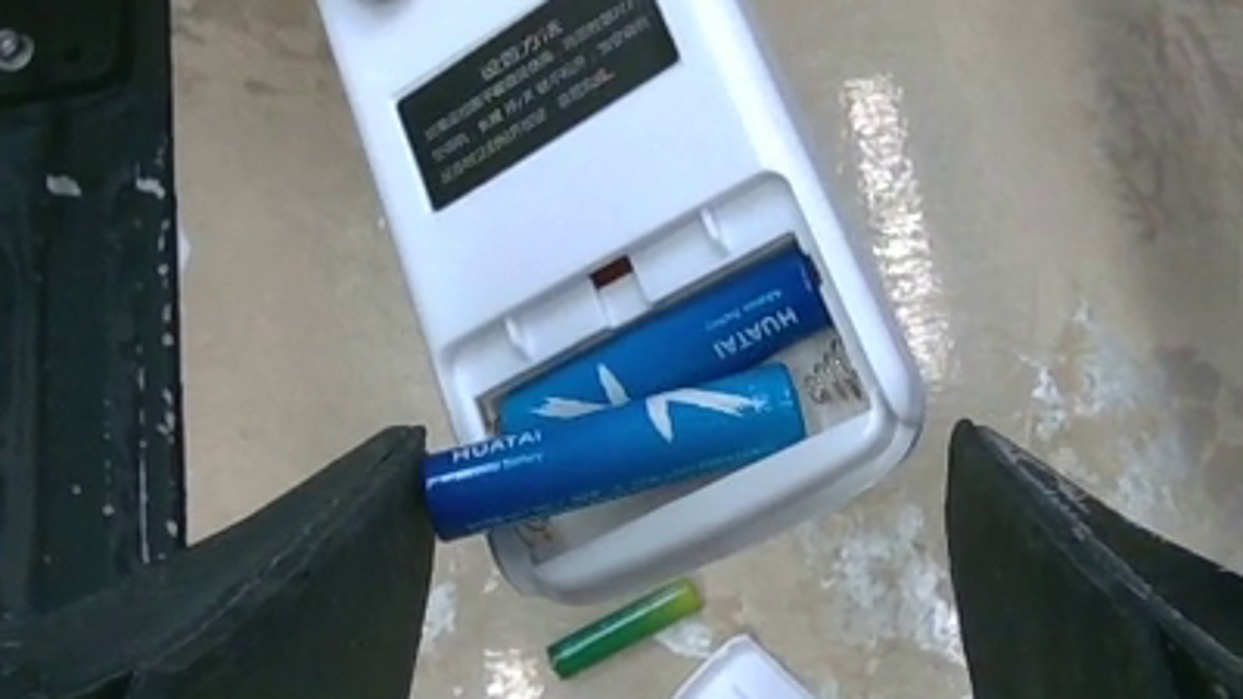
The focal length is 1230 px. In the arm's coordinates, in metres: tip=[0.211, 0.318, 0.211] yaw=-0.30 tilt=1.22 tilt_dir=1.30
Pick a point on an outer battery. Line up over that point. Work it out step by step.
Outer battery: at (616, 424)
Spot straight below the gripper: (687, 451)
Gap right in the picture ≈ -0.006 m
Gap up in the picture ≈ 0.000 m
Picture right, in the arm's axes = (cos(yaw), sin(yaw)) = (cos(-0.30), sin(-0.30)) = (0.955, -0.296)
Picture up, in the arm's axes = (-sin(yaw), cos(yaw)) = (0.296, 0.955)
Move = gap right × picture right + gap up × picture up = -0.006 × (0.955, -0.296) + 0.000 × (0.296, 0.955) = (-0.006, 0.002) m
New position = tip + move = (0.211, 0.318) + (-0.006, 0.002) = (0.205, 0.320) m
Distance to move = √((-0.006)² + 0.002²) = 0.006 m
Lined up already (within 0.02 m)? 0.006 < 0.02, so yes
